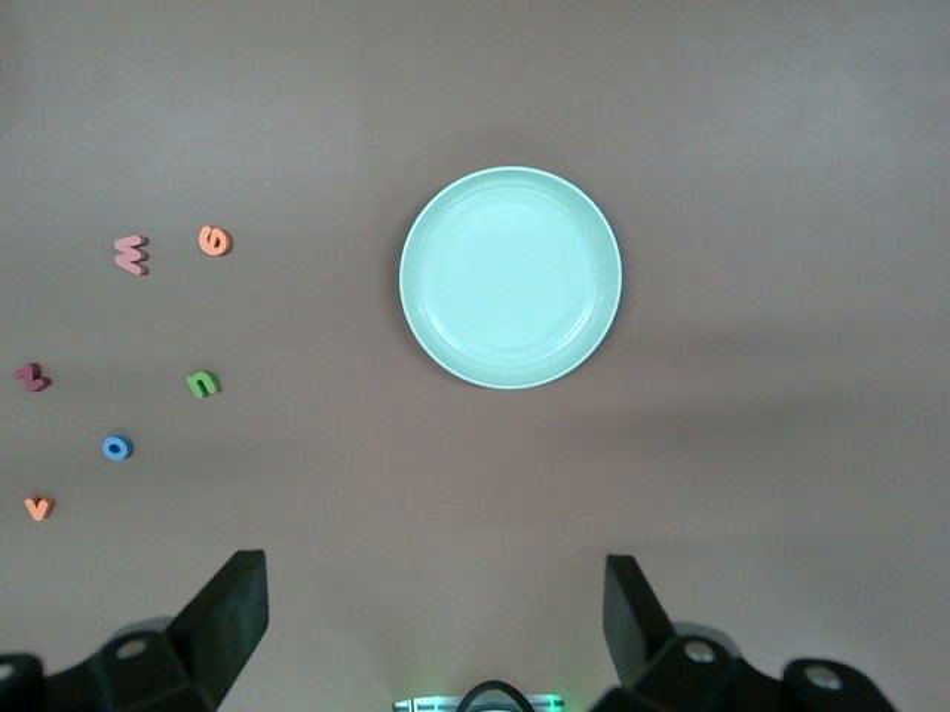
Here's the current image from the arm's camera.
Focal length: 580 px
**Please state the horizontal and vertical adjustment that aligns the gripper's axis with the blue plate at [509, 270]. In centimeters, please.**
right by 4.3 cm and up by 9.7 cm

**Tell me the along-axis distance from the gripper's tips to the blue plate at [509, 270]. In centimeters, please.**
roughly 38.1 cm

